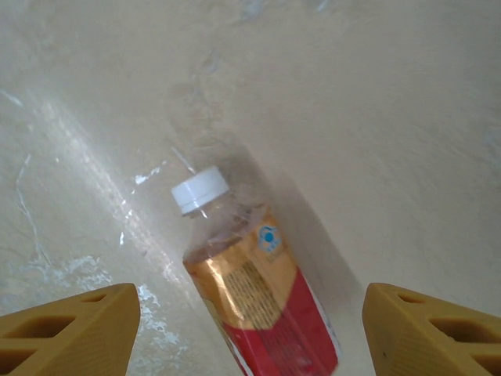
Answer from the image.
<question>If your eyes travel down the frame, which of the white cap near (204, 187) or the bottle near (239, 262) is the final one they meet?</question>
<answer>the bottle</answer>
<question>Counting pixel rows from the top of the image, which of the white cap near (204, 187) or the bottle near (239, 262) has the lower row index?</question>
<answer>the white cap</answer>
